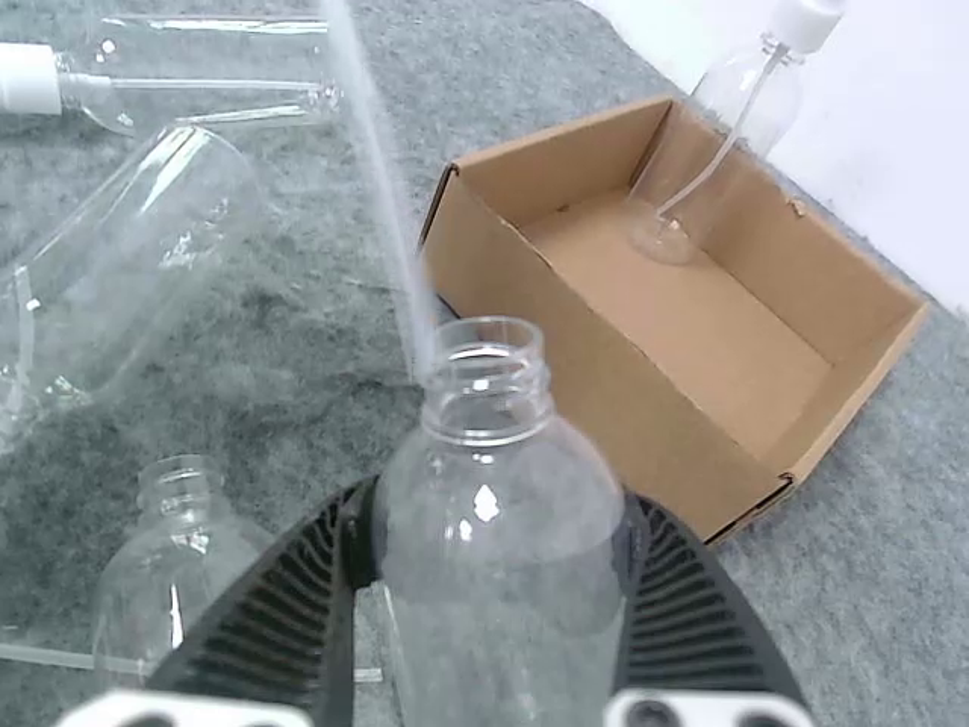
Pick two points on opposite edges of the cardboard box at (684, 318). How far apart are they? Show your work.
Actual size ≈ 15.4 cm
Endpoints: (482, 152), (833, 441)
Size in the image = √((833 - 482)² + (441 - 152)²) = 455 px
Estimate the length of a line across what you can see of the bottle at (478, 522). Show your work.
Actual size ≈ 4.1 cm
Endpoints: (374, 524), (621, 520)
Size in the image = √((621 - 374)² + (524 - 520)²) = 247 px
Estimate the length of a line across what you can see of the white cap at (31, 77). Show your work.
Actual size ≈ 2.4 cm
Endpoints: (31, 44), (31, 112)
Size in the image = 112 - 44 = 68 px
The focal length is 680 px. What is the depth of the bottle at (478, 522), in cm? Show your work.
Distance from the camera = focal length · actual size / size in the image = 680 · 4.1 / 247 = 11.3 cm
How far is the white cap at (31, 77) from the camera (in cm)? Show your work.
Distance from the camera = focal length · actual size / size in the image = 680 · 2.4 / 68 = 24.0 cm
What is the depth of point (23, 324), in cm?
20.5
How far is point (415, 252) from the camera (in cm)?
28.3
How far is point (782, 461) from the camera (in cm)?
23.4
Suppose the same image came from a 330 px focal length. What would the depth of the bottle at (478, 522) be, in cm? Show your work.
Distance from the camera = focal length · actual size / size in the image = 330 · 4.1 / 247 = 5.5 cm
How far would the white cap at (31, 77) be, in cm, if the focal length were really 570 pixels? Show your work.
Distance from the camera = focal length · actual size / size in the image = 570 · 2.4 / 68 = 20.1 cm
